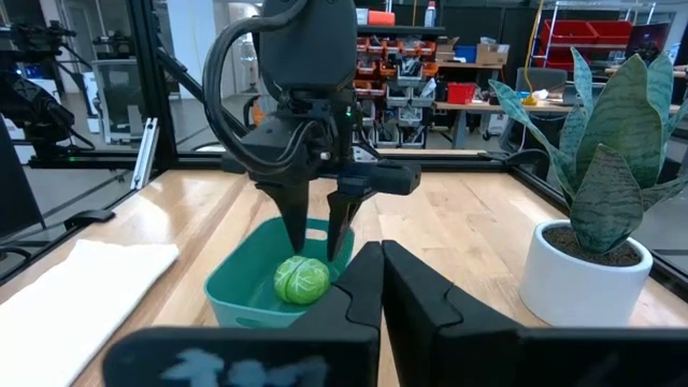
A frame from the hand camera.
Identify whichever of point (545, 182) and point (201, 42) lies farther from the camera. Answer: Point (201, 42)
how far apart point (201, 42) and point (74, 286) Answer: Approx. 505.7 centimetres
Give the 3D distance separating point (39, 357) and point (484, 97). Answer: Approx. 242.7 centimetres
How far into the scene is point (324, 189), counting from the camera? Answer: Approx. 62.0 centimetres
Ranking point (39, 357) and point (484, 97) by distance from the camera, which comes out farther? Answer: Point (484, 97)
